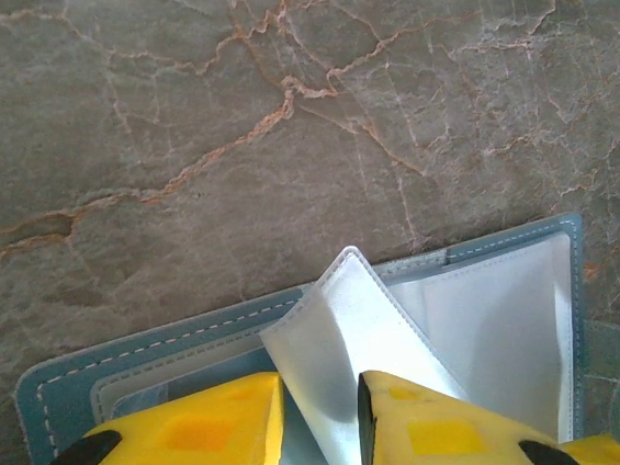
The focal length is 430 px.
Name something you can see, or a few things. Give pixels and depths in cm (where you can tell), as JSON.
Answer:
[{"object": "grey veined table", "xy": [182, 103], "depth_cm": 8.9}, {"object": "clear plastic sleeve", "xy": [341, 333]}, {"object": "teal-blue square folding card holder", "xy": [126, 361], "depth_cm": 8.5}]

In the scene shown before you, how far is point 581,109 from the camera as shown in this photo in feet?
0.501

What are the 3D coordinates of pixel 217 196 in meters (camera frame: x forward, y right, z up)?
(0.093, -0.020, 0.008)

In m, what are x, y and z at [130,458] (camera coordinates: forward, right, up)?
(0.060, -0.025, -0.032)

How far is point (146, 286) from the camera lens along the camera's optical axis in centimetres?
8.7

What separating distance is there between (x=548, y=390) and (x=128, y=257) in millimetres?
145

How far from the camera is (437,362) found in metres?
0.123

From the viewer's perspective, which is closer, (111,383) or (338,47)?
(111,383)

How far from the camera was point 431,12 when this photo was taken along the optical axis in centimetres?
11.9

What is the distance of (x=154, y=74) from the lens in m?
0.086

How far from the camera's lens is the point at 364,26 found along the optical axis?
109 mm

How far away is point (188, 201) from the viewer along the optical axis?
0.295ft

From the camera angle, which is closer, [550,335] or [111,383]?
[111,383]

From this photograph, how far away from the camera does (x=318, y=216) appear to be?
10.5 centimetres

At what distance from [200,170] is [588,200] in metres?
0.142

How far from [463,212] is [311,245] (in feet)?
0.170

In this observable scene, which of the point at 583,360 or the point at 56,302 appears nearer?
the point at 56,302
